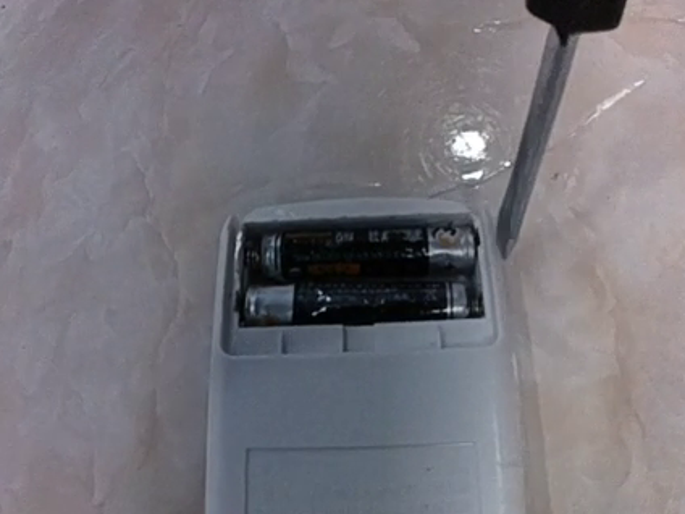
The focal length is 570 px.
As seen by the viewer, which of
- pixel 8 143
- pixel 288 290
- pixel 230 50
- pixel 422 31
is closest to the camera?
pixel 288 290

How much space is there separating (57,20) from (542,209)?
222 millimetres

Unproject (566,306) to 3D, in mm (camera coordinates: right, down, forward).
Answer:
(45, 10, 109)

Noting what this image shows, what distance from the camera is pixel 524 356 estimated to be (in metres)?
0.109

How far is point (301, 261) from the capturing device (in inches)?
4.40

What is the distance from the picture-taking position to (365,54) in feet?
0.489

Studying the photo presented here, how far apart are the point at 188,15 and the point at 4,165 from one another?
0.093m

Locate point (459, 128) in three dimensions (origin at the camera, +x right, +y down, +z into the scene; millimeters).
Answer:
(28, -31, 131)

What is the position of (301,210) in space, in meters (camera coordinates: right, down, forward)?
(-0.008, -0.009, 0.114)

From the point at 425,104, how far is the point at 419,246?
46 millimetres

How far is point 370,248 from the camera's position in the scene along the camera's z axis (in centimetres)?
11.0

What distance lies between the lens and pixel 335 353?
98 millimetres

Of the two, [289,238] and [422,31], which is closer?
[289,238]

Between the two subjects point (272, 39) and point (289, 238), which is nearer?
point (289, 238)

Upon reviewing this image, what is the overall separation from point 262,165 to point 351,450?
0.083 m

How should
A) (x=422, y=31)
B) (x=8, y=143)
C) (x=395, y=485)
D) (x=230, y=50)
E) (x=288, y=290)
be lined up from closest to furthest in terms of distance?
(x=395, y=485) < (x=288, y=290) < (x=422, y=31) < (x=230, y=50) < (x=8, y=143)

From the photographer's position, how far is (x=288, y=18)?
16.5cm

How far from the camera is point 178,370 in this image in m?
0.136

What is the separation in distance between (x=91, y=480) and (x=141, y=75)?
130 mm

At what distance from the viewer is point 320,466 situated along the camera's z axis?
0.292ft

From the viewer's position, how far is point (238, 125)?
15.6 cm

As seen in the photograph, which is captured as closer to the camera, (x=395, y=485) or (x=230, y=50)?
(x=395, y=485)
